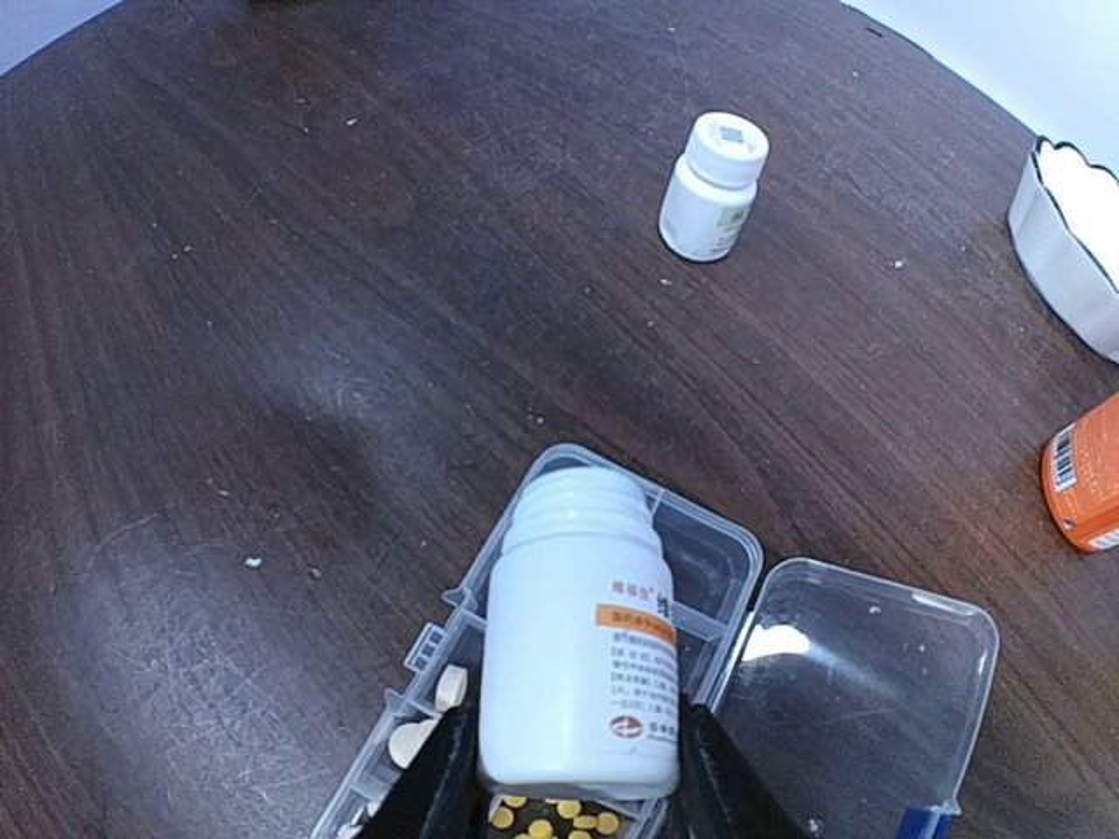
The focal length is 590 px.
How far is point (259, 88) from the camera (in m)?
0.248
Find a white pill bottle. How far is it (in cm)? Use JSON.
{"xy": [581, 715], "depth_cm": 7.3}
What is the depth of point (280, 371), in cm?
17.5
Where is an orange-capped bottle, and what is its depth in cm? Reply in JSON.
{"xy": [1081, 455], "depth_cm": 16.1}
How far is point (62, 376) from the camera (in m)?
0.165
